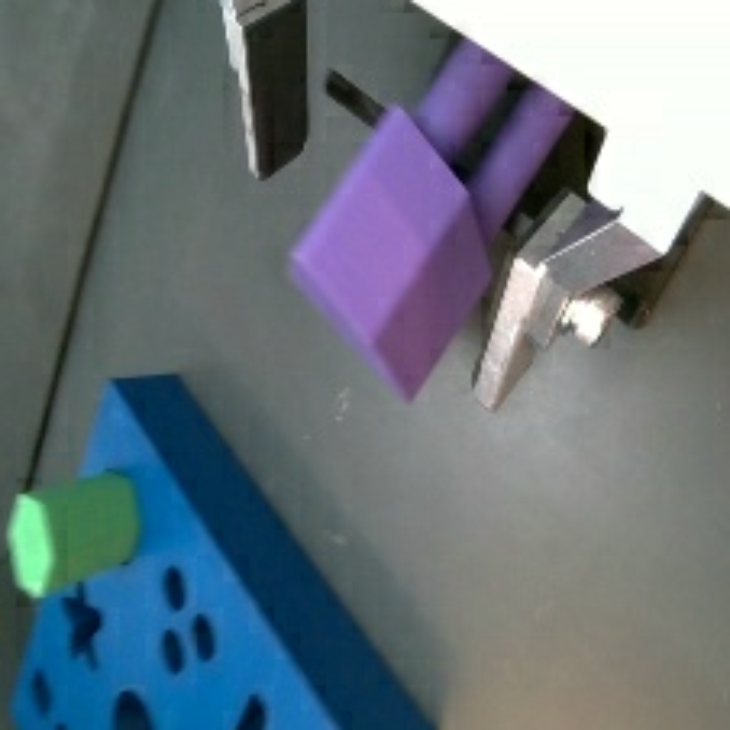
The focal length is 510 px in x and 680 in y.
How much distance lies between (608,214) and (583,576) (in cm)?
15.6

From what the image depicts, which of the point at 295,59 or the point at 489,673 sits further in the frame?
the point at 489,673

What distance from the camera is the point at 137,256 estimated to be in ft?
1.165

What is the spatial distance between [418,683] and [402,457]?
8.5cm

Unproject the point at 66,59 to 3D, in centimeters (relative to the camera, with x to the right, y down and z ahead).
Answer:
(-20.2, -15.5, 32.7)

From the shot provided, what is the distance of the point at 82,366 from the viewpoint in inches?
15.44

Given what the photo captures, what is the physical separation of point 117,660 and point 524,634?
0.233m

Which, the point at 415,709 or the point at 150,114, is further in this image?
the point at 150,114

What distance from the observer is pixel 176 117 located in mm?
331

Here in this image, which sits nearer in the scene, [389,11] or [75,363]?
[389,11]

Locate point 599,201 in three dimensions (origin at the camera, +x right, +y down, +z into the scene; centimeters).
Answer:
(4.6, -2.4, 10.0)

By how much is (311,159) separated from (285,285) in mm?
55

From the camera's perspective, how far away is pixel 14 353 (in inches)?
15.32

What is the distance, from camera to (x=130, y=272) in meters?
0.359

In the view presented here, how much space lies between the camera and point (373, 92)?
0.258m

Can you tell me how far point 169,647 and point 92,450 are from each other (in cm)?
10.2

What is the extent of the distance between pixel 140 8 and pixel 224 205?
123 millimetres

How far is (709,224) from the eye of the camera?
19.2 centimetres

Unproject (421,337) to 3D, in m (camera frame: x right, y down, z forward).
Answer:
(0.016, -0.006, 0.146)

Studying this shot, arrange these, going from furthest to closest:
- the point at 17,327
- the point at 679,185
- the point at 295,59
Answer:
the point at 17,327 → the point at 295,59 → the point at 679,185

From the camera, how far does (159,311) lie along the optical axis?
345mm

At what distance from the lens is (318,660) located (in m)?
0.241

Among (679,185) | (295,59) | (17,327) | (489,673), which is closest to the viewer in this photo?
(679,185)
